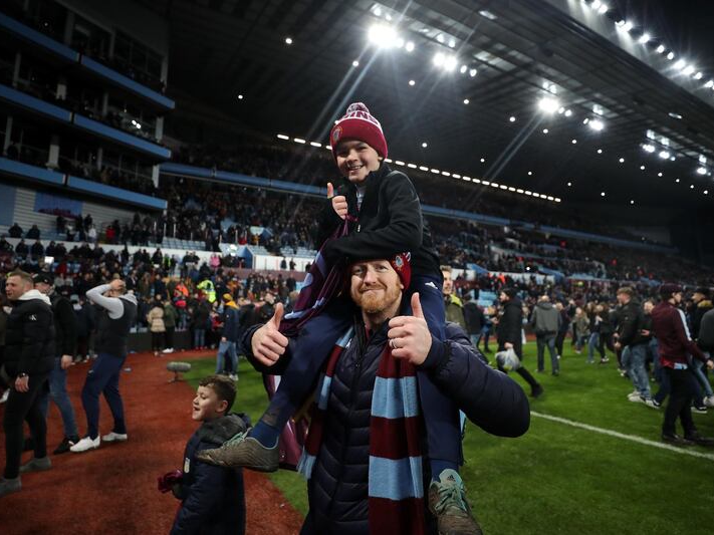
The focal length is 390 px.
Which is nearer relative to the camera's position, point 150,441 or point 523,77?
point 150,441

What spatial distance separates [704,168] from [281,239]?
3166 cm

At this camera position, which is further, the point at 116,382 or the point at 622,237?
the point at 622,237

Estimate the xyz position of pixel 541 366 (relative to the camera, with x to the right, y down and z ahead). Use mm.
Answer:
(4555, 2449, 9602)

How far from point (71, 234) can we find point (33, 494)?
16997 mm

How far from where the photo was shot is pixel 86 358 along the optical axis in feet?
36.4

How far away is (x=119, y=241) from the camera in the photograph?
60.3 feet

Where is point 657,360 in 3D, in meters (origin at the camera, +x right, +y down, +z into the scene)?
(5.90, 1.83, 7.64)

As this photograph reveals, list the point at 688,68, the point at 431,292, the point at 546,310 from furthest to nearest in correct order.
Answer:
the point at 688,68 → the point at 546,310 → the point at 431,292

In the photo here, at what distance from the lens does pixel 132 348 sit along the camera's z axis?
12.7 m

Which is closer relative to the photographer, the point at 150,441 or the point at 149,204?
the point at 150,441

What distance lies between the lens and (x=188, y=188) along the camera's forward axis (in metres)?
26.8

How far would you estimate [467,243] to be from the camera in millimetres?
34185

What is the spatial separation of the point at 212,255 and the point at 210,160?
11328mm

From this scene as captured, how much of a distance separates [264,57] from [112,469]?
22.6 meters

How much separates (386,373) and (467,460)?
3.87 metres

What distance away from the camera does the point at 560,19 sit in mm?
13935

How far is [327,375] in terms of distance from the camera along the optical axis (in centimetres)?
148

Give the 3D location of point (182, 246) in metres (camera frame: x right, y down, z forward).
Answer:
(-9.03, -1.09, 20.28)

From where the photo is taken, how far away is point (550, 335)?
8.86m

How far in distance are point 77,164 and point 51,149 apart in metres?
1.19

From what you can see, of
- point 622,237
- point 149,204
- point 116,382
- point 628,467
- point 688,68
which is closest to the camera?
point 628,467

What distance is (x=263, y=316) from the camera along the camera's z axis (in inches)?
363
